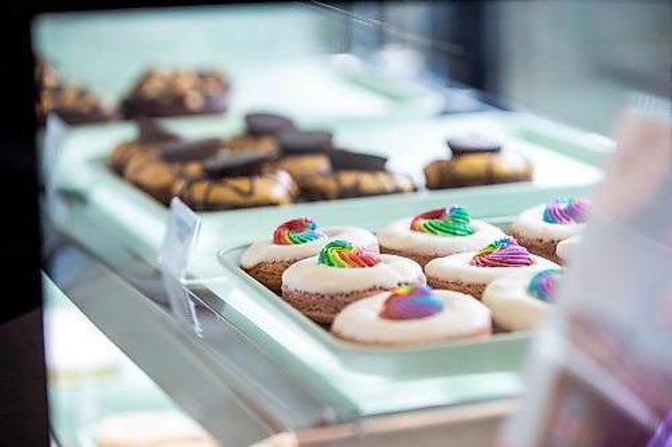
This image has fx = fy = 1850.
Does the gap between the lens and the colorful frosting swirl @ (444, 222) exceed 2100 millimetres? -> Nope
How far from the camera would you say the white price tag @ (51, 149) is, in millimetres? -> It's 1500 millimetres away.
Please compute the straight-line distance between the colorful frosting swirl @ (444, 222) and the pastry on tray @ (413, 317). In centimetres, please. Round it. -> Roughly 19 centimetres.
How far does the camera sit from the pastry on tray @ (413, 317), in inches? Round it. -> It's 40 inches away.
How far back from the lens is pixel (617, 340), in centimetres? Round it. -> It's about 83 centimetres away.
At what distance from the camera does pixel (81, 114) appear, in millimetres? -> Its depth is about 1859 millimetres.
